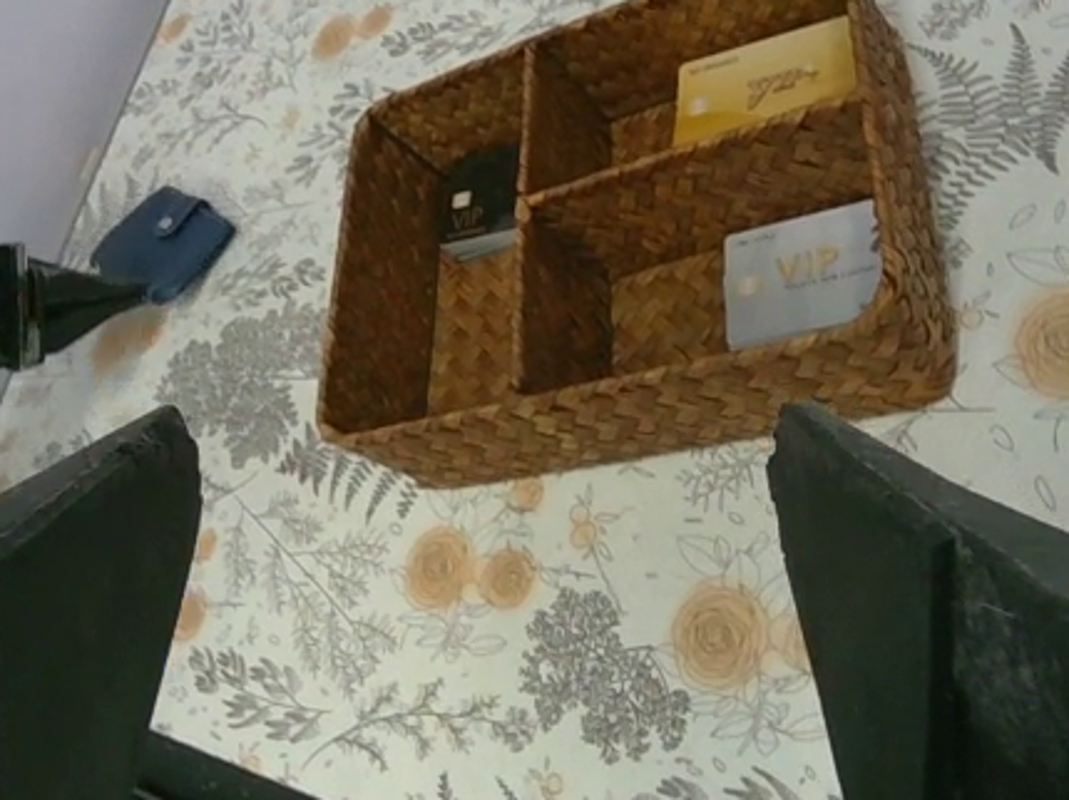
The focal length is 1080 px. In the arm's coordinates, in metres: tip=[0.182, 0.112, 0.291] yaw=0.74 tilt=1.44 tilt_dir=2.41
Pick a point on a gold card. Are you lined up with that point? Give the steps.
Gold card: at (791, 73)
Going straight down, the gripper lands at: (996, 716)
Offset right in the picture ≈ -0.021 m
Offset up in the picture ≈ 0.269 m
Picture right, in the arm's axes = (cos(yaw), sin(yaw)) = (cos(0.74), sin(0.74)) = (0.738, 0.674)
Picture up, in the arm's axes = (-sin(yaw), cos(yaw)) = (-0.674, 0.738)
Move = offset right · picture right + offset up · picture up = -0.021 · (0.738, 0.674) + 0.269 · (-0.674, 0.738) = (-0.197, 0.184) m
Goal = tip + move = (0.182, 0.112) + (-0.197, 0.184) = (-0.015, 0.296) m
Distance to move = √((-0.197)² + 0.184²) = 0.270 m
Lined up (within 0.02 m)? 0.270 ≥ 0.02, so no
